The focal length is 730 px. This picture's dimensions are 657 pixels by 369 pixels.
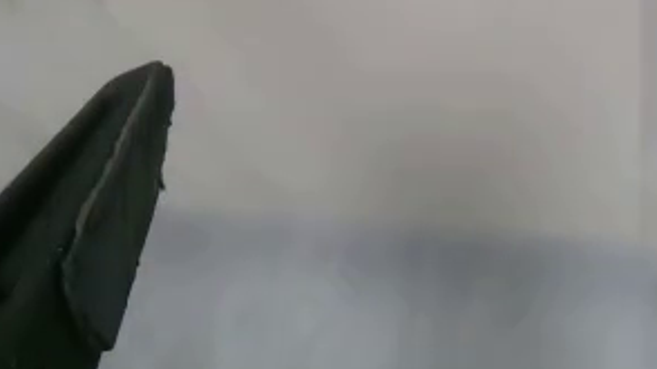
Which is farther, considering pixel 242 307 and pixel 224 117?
pixel 242 307

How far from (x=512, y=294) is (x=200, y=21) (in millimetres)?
551

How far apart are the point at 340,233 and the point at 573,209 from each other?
0.27m

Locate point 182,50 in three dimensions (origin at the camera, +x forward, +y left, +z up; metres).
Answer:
(0.566, 0.111, 0.104)

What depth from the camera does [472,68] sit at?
493mm

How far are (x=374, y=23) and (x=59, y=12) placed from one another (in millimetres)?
248

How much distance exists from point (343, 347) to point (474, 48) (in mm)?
560

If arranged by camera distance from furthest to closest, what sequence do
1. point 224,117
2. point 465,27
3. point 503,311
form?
point 503,311, point 224,117, point 465,27

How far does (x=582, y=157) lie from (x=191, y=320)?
2.148ft

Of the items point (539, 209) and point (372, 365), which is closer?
point (539, 209)

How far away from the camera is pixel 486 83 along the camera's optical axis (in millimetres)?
507

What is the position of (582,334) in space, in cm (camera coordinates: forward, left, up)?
(84.5, -29.5, -17.3)

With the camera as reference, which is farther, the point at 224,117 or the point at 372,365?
the point at 372,365

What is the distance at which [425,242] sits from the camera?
30.31 inches

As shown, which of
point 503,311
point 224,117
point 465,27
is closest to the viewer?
point 465,27

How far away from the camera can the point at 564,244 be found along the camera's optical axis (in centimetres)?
69.7

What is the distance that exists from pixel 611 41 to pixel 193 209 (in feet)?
1.78

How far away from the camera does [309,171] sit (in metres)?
0.69

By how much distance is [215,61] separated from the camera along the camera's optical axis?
0.57 meters

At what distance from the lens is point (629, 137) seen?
20.30 inches

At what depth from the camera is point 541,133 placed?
542 millimetres

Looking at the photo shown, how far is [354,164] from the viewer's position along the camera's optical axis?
660 mm

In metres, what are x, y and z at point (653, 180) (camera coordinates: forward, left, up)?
(0.557, -0.256, 0.003)
